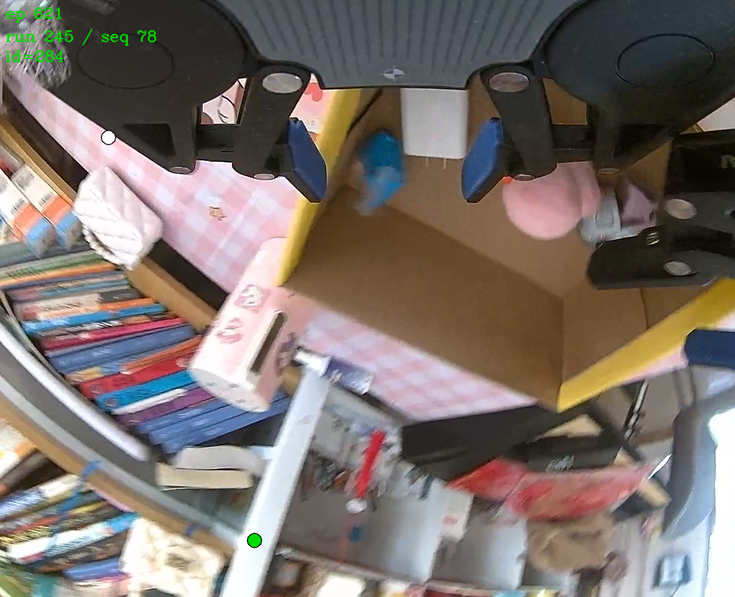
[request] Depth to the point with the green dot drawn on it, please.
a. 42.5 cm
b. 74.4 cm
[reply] a
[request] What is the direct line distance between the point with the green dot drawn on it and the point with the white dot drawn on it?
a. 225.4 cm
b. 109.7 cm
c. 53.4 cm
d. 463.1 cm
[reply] c
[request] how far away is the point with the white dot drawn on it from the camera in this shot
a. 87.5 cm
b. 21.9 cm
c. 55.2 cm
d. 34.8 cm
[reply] d
